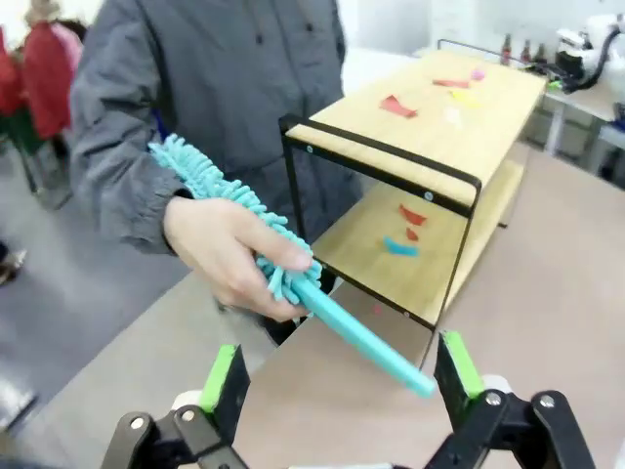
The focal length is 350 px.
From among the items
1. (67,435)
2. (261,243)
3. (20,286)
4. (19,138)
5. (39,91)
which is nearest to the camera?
(261,243)

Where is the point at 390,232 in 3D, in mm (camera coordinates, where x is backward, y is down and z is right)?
(-488, -12, 102)

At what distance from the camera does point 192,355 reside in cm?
149.6

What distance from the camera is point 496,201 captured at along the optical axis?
0.51m

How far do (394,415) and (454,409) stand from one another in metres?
0.41

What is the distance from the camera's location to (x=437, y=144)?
1.032 feet

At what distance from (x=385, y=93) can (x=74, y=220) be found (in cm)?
275.4

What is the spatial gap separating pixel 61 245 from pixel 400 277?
102.55 inches

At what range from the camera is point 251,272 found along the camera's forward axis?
271mm

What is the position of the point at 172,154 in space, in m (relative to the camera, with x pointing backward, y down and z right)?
(-0.376, -0.098, -0.165)

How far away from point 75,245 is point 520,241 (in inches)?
101.27

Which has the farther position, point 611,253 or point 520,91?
point 611,253

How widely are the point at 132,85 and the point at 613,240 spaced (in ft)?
3.27

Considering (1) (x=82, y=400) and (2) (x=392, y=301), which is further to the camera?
(1) (x=82, y=400)

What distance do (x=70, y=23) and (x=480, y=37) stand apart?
8.843 feet

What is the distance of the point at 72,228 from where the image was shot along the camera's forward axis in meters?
2.25

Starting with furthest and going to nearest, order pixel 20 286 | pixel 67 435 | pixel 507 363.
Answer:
1. pixel 20 286
2. pixel 67 435
3. pixel 507 363

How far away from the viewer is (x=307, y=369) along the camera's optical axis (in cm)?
52.6

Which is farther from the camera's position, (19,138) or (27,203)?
(27,203)

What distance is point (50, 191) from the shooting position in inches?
94.54

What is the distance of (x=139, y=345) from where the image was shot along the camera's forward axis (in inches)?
60.73

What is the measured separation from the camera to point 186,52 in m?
0.44

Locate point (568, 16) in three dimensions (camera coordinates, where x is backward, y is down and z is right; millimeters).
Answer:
(-1636, -1557, 1751)
